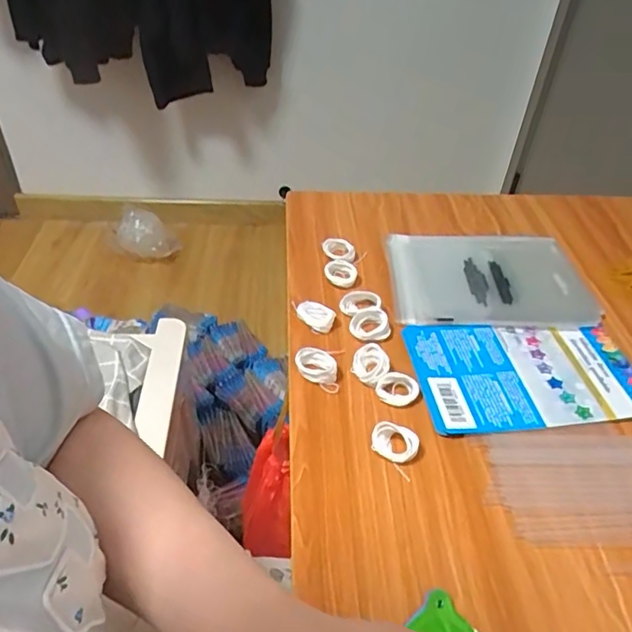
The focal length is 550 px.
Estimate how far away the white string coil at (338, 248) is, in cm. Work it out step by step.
Edges: (321, 247), (355, 252)
True span ≈ 3.6 cm
Span in the image = √((355 - 321)² + (252 - 247)²) = 34 px
Depth = focal length × true span / span in the image = 550 × 3.6 / 34 = 58.2 cm
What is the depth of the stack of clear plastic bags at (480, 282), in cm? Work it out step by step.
Edges: (393, 291), (593, 294)
True span ≈ 20.4 cm
Span in the image = √((593 - 393)² + (294 - 291)²) = 200 px
Depth = focal length × true span / span in the image = 550 × 20.4 / 200 = 56.1 cm
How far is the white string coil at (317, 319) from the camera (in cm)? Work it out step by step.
Edges: (294, 307), (332, 328)
True span ≈ 3.9 cm
Span in the image = √((332 - 294)² + (328 - 307)²) = 43 px
Depth = focal length × true span / span in the image = 550 × 3.9 / 43 = 49.9 cm
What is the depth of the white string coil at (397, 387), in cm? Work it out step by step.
Edges: (374, 389), (419, 389)
True span ≈ 3.6 cm
Span in the image = 419 - 374 = 45 px
Depth = focal length × true span / span in the image = 550 × 3.6 / 45 = 44.0 cm
